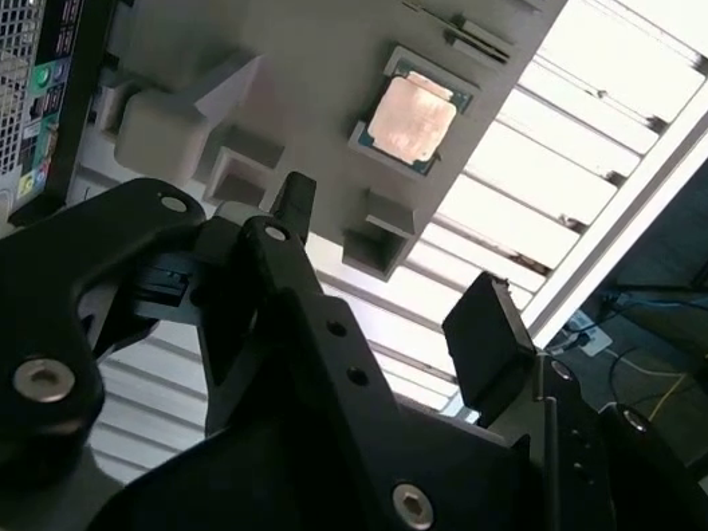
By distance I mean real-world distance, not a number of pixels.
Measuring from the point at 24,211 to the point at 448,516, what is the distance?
0.344 m

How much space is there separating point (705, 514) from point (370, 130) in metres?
0.263

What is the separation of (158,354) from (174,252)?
0.369 metres

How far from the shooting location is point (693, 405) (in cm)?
149.8

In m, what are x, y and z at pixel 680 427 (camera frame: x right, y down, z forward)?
(0.971, 0.481, 1.549)

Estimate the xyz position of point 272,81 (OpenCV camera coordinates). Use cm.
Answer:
(-4.9, -11.0, 31.9)

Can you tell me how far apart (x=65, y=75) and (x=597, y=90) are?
0.316 meters

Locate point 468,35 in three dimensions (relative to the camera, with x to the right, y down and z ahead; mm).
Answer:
(62, -124, 286)

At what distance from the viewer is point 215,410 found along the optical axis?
100 mm

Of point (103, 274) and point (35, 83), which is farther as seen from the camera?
point (35, 83)

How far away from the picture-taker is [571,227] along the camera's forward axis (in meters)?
0.369

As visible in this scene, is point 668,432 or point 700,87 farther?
point 668,432

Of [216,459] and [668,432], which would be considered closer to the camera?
[216,459]

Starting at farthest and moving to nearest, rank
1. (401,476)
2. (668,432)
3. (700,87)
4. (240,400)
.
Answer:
1. (668,432)
2. (700,87)
3. (240,400)
4. (401,476)

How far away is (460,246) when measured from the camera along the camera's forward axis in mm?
377

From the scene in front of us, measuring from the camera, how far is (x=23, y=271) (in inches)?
2.83

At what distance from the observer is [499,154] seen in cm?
34.2

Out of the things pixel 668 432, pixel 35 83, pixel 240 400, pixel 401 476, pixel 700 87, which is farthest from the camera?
pixel 668 432

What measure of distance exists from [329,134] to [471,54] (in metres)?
0.098

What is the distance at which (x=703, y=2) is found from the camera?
0.970 ft

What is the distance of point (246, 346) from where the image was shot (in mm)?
96

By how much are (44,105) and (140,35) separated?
6.7 cm

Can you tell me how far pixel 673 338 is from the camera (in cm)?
136.6
